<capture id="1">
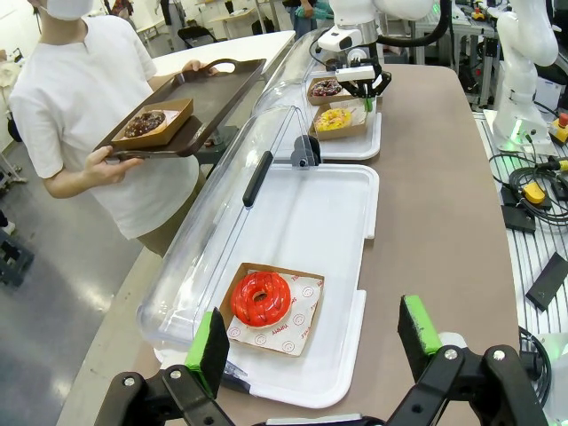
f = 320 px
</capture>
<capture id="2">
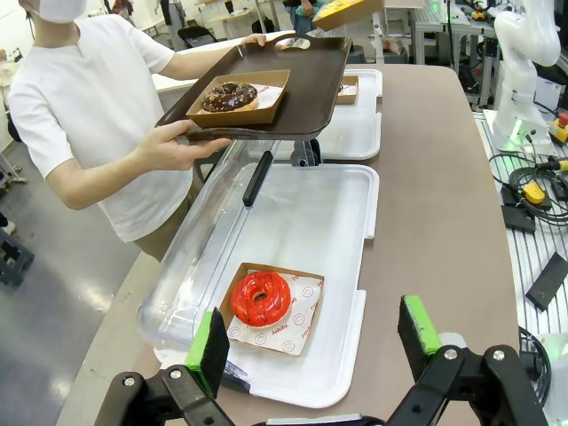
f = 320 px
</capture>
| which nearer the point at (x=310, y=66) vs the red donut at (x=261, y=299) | the red donut at (x=261, y=299) |
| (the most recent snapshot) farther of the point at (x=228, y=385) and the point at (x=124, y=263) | the point at (x=124, y=263) |
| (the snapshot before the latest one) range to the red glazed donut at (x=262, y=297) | 48 centimeters |
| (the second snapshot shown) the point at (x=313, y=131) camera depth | 44 centimeters |
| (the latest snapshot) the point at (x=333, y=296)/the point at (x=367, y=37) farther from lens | the point at (x=367, y=37) |
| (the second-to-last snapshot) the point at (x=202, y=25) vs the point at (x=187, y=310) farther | the point at (x=202, y=25) |
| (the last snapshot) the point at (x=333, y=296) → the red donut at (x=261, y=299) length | 11 centimeters |
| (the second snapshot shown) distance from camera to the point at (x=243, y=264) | 52 centimeters |
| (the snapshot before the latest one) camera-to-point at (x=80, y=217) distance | 230 centimeters |
